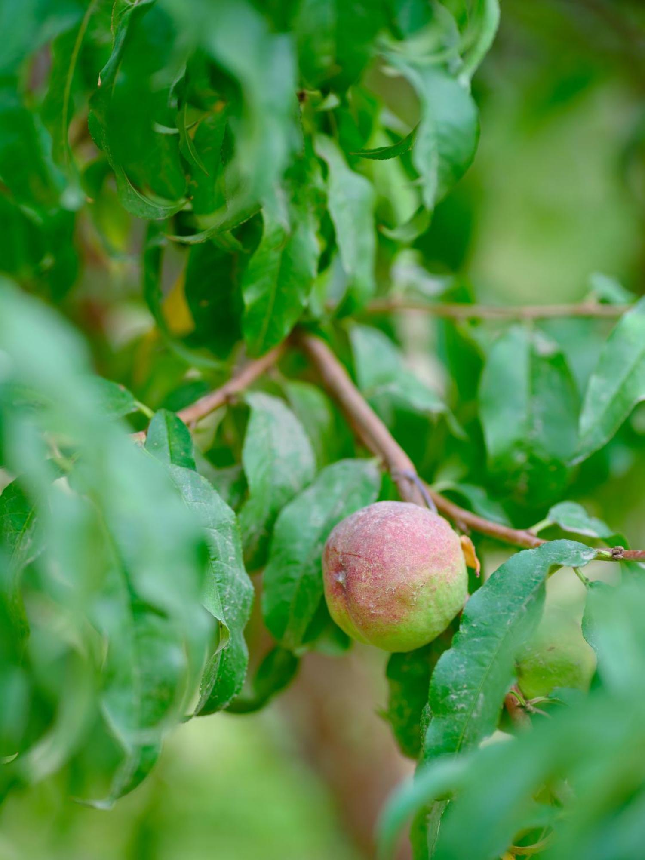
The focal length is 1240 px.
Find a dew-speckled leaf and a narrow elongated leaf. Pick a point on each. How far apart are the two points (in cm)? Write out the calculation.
Dew-speckled leaf: pixel (491, 646), depth ≈ 44.7 cm
Narrow elongated leaf: pixel (221, 562), depth ≈ 46.8 cm
Offset across the image ≈ 10.3 cm
Depth offset = 46.8 - 44.7 = 2.1 cm
Distance = √(offset across the image² + depth offset²) = √(10.3² + 2.1²) = 10.5 cm
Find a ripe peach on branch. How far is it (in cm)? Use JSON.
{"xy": [394, 575], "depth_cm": 47.2}
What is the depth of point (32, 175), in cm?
57.6
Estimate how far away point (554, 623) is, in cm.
49.6
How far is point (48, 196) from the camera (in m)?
0.593
